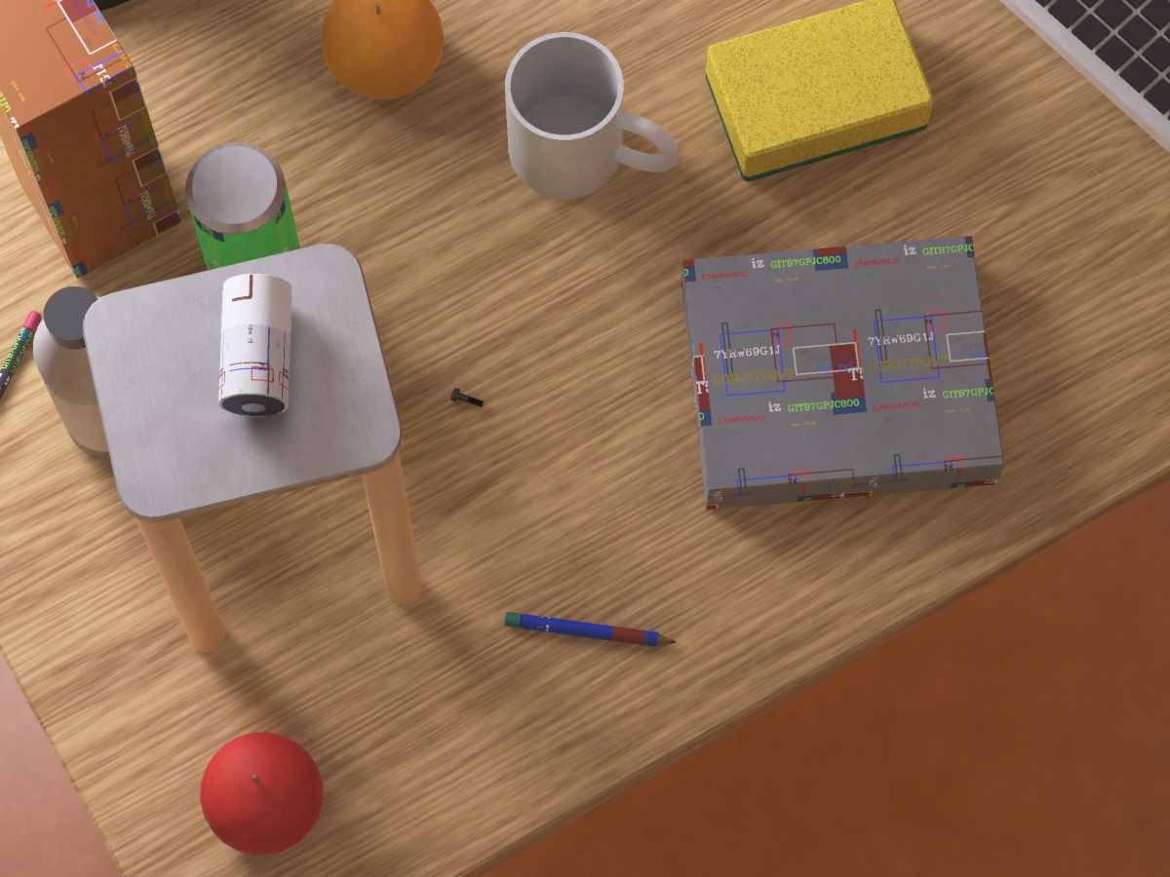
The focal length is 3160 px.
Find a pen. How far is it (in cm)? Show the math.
Pixel: (586, 629)
Edge pixels: (505, 619), (674, 641)
Span in pixels = √((674 - 505)² + (641 - 619)²) = 170 px
Physical span ≈ 9.3 cm
Depth = focal length · physical span / span in pixels = 3160 · 9.3 / 170 = 172.9 cm
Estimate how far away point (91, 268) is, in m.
1.798
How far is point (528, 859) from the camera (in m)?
2.641
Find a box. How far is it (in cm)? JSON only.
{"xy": [80, 132], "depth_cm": 164.9}
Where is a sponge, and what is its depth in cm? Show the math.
Pixel: (818, 88)
Edge pixels: (720, 116), (916, 58)
Span in pixels = √((916 - 720)² + (116 - 58)²) = 204 px
Physical span ≈ 11.7 cm
Depth = focal length · physical span / span in pixels = 3160 · 11.7 / 204 = 181.2 cm
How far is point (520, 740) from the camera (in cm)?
171.3
